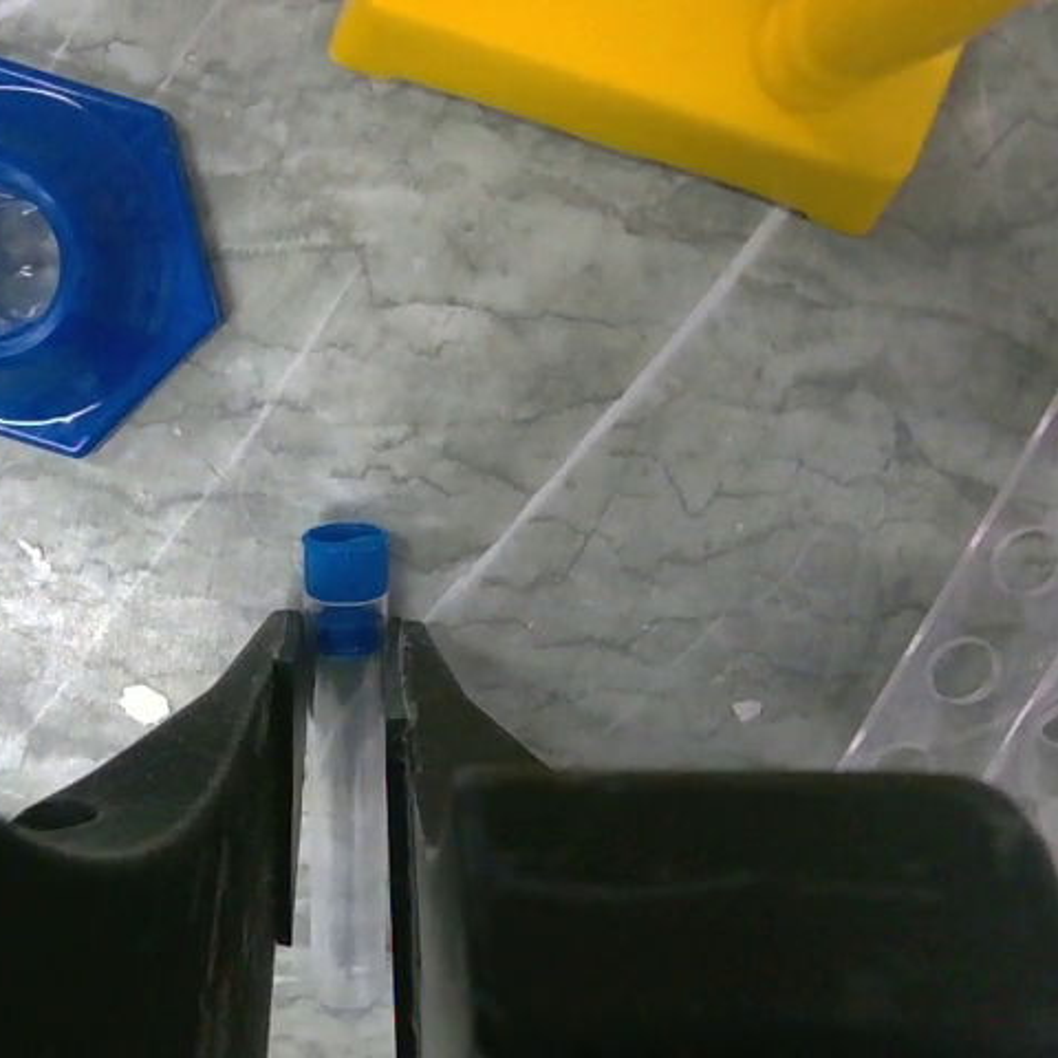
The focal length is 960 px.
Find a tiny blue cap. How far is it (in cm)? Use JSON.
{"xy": [342, 545], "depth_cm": 14.4}
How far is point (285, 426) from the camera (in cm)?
14.5
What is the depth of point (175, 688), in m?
0.16
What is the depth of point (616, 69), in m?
0.12
